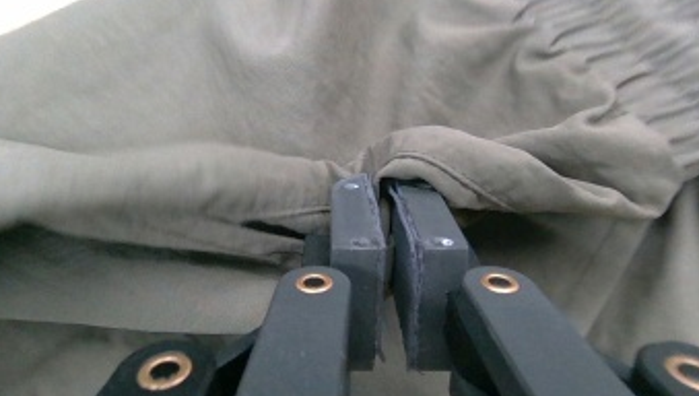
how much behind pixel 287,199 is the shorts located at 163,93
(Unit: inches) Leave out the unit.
1.6
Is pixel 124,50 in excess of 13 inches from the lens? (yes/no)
No
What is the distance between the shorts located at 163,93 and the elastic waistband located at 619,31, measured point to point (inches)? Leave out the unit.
7.0
